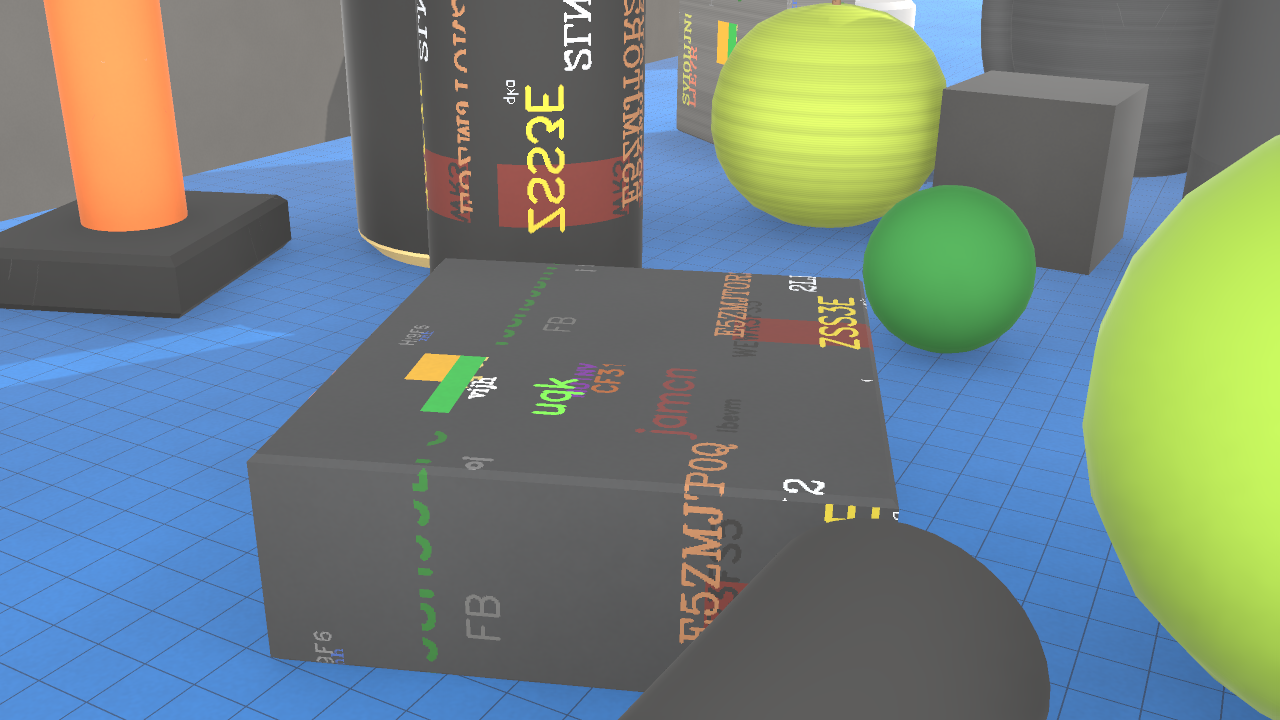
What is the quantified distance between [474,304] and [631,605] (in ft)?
0.23

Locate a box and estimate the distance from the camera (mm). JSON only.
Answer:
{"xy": [564, 468], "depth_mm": 138}

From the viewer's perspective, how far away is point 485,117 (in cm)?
22.6

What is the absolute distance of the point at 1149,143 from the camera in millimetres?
417

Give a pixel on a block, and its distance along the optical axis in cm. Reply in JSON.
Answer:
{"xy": [1047, 156], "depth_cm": 30.7}

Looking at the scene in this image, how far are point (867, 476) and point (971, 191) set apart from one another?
125mm

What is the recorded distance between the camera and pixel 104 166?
27.8 centimetres

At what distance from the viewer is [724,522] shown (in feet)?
0.44

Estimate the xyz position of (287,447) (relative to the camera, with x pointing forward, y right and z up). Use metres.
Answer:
(0.142, -0.043, -0.011)

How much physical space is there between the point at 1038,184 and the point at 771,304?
5.83 inches

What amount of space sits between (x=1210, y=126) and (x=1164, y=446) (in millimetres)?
161

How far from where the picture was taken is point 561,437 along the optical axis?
0.15 m

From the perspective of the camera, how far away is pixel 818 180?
12.68 inches

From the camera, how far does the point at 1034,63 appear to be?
423 millimetres

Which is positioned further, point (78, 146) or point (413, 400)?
point (78, 146)

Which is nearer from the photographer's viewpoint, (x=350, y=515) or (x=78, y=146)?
(x=350, y=515)

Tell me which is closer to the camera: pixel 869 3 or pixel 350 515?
pixel 350 515

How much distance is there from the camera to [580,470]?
13.8cm

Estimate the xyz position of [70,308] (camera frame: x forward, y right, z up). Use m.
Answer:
(0.272, -0.132, 0.012)
